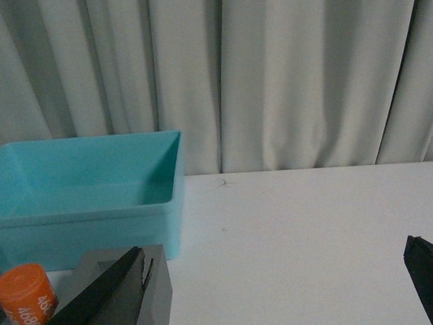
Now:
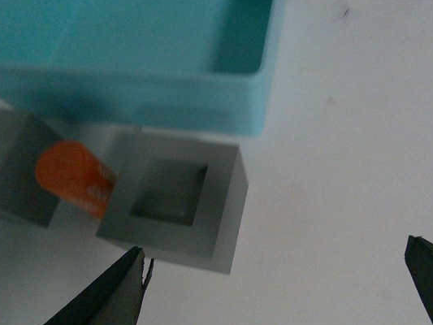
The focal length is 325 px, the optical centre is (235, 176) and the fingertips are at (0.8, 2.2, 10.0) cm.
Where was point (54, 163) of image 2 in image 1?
[15, 277]
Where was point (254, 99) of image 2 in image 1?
[170, 222]
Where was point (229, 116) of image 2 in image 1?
[152, 239]
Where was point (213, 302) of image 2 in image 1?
out of view
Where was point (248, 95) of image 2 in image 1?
[165, 217]
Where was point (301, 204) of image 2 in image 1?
[215, 295]
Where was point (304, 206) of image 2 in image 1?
[217, 296]
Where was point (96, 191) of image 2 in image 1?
[44, 303]
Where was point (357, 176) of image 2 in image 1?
[252, 270]
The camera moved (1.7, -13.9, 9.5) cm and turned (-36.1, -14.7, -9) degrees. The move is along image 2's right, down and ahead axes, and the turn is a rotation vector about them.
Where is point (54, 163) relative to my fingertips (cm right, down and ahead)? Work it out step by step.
Match in image 1: (15, 277)
Lens distortion: small
Corrected for the turn = (15, 277) rotated by (36.1, 14.7, 9) degrees = (121, 38)
Shift in y = 38 - 163 = -125 px
Pixels from centre = 38 - 176 = -138 px
Depth = (focal length * move down - pixels from centre * move ahead) / shift = (325 * (-13.9) - (-138) * 9.5) / (-125) = (-4517.5 - (-1311)) / (-125) = -3206.5 / (-125) = 25.7 cm
Right of the camera ≈ -14.5 cm
Down from the camera ≈ -1.1 cm
From the fingertips = (right, down, depth) - fingertips = (-14.5, -1.1, 25.7) - (0.8, 2.2, 10.0) = (-15.3, -3.3, 15.7) cm
Between the fingers? no
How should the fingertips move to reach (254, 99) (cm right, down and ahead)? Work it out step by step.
Match in image 1: (170, 222)
Lens distortion: small
Corrected for the turn = (170, 222) rotated by (36.1, 14.7, 9) degrees = (265, -2)
Shift in y = -2 - 99 = -101 px
Pixels from centre = -2 - 176 = -178 px
Depth = (focal length * move down - pixels from centre * move ahead) / shift = (325 * (-13.9) - (-178) * 9.5) / (-101) = (-4517.5 - (-1691)) / (-101) = -2826.5 / (-101) = 28.0 cm
Right of the camera = (x - centre x) * depth / focal length = (254 - 235) * 28.0 / 325 = 1.6 cm
Down from the camera = (y - centre y) * depth / focal length = (99 - 176) * 28.0 / 325 = -6.6 cm
From the fingertips = (right, down, depth) - fingertips = (1.6, -6.6, 28.0) - (0.8, 2.2, 10.0) = (0.8, -8.8, 18.0) cm
Between the fingers? no
